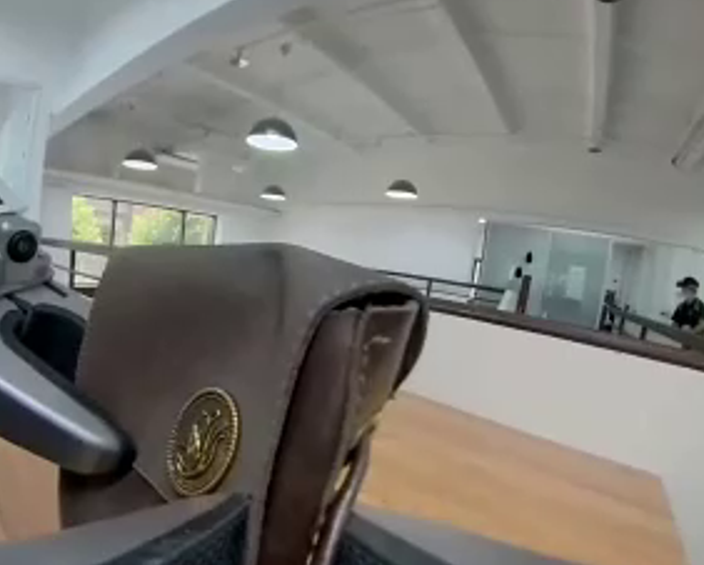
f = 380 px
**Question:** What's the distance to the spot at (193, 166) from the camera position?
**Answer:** That's 6.34 m.

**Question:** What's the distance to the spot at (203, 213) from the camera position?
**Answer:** That's 6.56 m.

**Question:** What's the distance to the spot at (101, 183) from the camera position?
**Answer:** That's 5.29 m.

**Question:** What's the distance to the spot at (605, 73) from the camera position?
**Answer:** That's 3.57 m.

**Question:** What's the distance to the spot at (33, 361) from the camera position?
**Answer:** That's 0.13 m.

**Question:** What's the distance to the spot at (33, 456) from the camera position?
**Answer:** That's 0.37 m.

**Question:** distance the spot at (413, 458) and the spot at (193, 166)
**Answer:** Best guess: 6.89 m.

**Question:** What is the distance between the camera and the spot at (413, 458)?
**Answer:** It's roughly 0.62 m from the lens.

